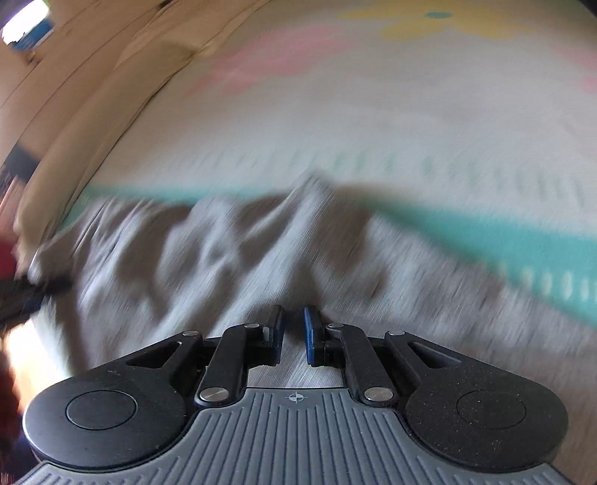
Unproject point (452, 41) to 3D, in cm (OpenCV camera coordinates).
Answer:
(25.8, -34.0, 29.1)

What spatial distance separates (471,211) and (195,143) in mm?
358

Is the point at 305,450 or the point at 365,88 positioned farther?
the point at 365,88

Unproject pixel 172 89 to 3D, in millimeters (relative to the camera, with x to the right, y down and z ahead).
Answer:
(-279, -397, 543)

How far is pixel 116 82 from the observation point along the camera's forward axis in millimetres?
514

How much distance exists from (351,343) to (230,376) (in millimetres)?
40

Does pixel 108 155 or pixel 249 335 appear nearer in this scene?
pixel 249 335

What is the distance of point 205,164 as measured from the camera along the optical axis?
1.095 feet

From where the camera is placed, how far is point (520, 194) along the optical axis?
177mm

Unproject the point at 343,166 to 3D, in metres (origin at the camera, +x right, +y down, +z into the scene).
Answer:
(0.051, -0.084, 0.254)

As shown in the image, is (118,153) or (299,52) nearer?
(299,52)

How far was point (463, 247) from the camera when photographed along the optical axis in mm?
182

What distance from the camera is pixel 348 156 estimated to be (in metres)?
0.258

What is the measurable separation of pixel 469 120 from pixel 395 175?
0.118 metres

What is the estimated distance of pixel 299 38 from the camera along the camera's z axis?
439 mm

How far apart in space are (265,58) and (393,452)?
1.899ft

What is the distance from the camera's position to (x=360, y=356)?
76mm

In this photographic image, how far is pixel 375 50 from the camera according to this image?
1.108ft

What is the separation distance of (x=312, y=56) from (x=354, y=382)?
0.486 m

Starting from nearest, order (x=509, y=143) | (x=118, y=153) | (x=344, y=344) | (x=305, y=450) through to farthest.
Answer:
(x=305, y=450) → (x=344, y=344) → (x=509, y=143) → (x=118, y=153)

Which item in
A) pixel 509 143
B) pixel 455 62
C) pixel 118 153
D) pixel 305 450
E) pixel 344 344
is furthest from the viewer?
pixel 118 153

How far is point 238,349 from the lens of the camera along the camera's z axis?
0.266ft

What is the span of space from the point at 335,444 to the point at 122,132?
698 millimetres
